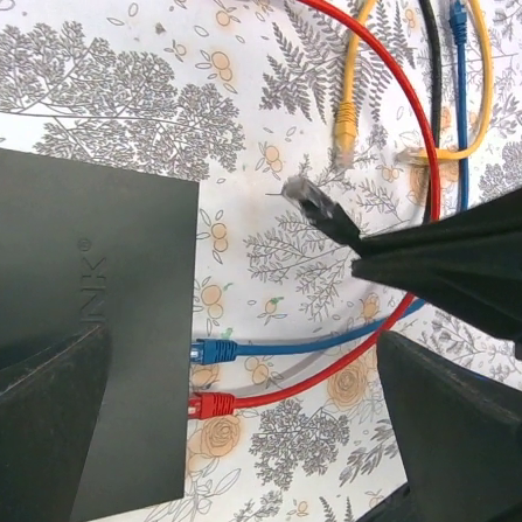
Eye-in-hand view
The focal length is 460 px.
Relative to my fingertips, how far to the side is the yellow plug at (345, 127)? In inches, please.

Right by 2.6 inches

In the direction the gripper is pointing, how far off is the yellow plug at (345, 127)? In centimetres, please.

Around 19.7 centimetres

